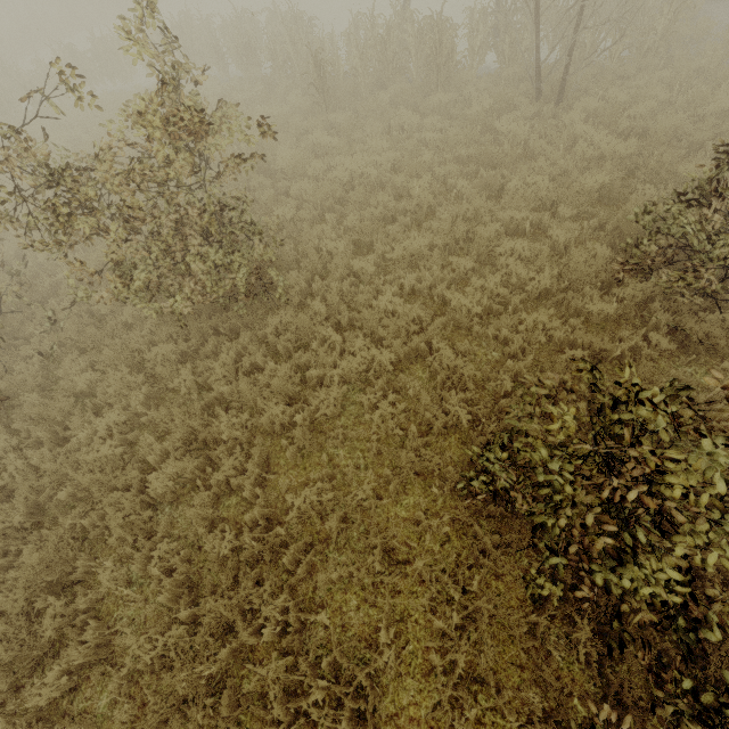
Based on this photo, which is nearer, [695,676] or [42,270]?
[695,676]

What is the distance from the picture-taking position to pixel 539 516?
8.89 feet

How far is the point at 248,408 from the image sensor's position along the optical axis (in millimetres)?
6027

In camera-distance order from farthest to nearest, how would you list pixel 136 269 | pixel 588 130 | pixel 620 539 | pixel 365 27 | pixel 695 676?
pixel 365 27
pixel 588 130
pixel 136 269
pixel 695 676
pixel 620 539

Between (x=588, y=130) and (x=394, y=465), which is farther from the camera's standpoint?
(x=588, y=130)

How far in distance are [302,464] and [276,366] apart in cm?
171

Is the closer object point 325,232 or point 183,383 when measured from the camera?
point 183,383

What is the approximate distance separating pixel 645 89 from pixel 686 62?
1.36 m

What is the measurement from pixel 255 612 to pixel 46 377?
603cm

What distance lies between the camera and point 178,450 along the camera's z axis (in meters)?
5.39

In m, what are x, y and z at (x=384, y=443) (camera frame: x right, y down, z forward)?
(0.29, 1.16, 5.33)

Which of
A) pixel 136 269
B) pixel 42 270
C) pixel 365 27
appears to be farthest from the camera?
pixel 365 27

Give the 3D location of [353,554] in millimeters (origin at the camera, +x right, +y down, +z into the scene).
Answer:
(-135, 2374, 4562)

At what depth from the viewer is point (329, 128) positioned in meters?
11.5

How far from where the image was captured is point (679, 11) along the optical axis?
30.9 feet

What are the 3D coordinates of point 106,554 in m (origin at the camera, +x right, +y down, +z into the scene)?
(-3.55, 2.61, 5.02)

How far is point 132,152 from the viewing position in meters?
12.1

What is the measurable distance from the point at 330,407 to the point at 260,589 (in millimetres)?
2285

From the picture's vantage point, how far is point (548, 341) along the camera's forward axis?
5906mm

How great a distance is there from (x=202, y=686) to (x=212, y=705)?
0.74ft

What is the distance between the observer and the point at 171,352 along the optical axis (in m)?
6.43

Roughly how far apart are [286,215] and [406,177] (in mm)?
3020

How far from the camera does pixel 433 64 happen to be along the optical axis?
10.7m
